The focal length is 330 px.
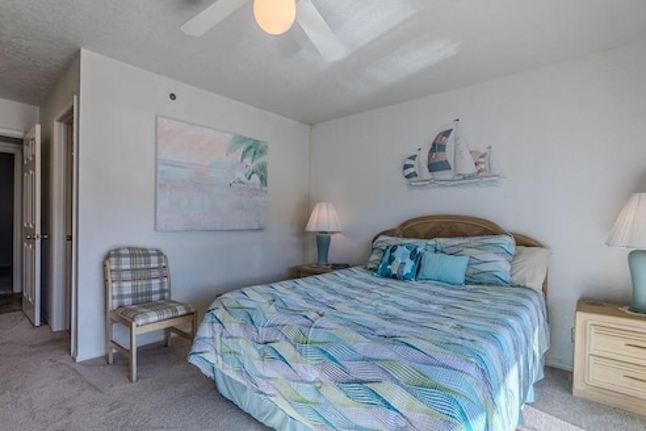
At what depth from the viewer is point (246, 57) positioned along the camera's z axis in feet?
9.21

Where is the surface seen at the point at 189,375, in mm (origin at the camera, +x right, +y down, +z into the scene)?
(-1036, 1233, 2476)

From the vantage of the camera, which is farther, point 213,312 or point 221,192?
point 221,192

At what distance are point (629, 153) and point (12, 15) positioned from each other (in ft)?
14.8

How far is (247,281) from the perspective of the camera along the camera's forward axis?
13.2ft

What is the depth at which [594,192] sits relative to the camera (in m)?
2.83

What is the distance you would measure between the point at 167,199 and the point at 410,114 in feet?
9.03

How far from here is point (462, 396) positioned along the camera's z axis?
115cm

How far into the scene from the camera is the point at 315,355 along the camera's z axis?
1518 millimetres

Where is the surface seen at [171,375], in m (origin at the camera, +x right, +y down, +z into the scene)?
(-1.18, 1.23, 2.47)

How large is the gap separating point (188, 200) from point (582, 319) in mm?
3436

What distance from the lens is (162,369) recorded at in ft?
8.35

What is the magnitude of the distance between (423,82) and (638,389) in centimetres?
284

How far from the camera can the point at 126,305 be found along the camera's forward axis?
268 centimetres

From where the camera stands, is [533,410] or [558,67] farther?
[558,67]

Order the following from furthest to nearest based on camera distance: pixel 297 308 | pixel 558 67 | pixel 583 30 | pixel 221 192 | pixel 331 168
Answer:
1. pixel 331 168
2. pixel 221 192
3. pixel 558 67
4. pixel 583 30
5. pixel 297 308

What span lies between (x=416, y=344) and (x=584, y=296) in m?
2.25

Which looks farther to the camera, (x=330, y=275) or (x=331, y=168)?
(x=331, y=168)

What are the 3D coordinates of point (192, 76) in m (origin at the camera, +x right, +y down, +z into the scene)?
(-1.27, -1.33, 3.19)

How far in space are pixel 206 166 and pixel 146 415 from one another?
93.7 inches

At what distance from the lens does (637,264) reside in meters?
2.36

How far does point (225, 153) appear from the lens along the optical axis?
3.70 m

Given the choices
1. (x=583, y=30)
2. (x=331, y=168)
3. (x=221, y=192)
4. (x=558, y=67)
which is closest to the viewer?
(x=583, y=30)
